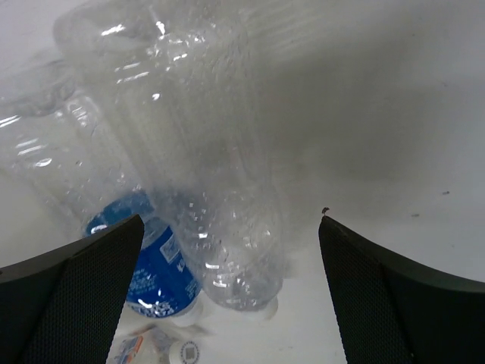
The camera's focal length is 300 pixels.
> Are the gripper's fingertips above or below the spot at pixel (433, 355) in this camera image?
above
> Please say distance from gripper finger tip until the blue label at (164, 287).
~70 millimeters
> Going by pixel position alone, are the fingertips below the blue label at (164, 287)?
no
